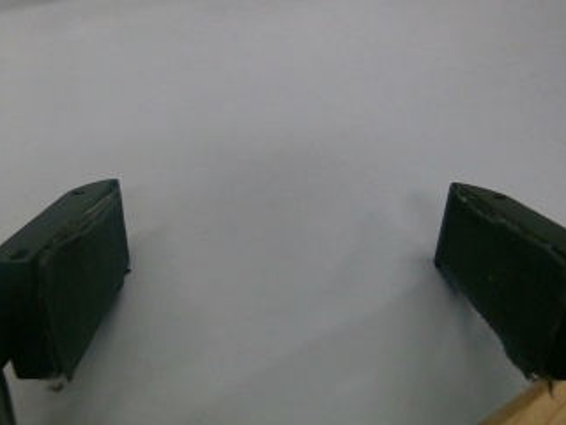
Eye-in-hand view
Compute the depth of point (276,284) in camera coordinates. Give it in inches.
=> around 4.0 inches
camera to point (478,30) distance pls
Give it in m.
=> around 0.176 meters
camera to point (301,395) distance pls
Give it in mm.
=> around 88 millimeters
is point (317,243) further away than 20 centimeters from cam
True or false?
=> false
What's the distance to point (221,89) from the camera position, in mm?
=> around 143 millimeters
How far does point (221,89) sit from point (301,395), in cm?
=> around 10.7 centimeters
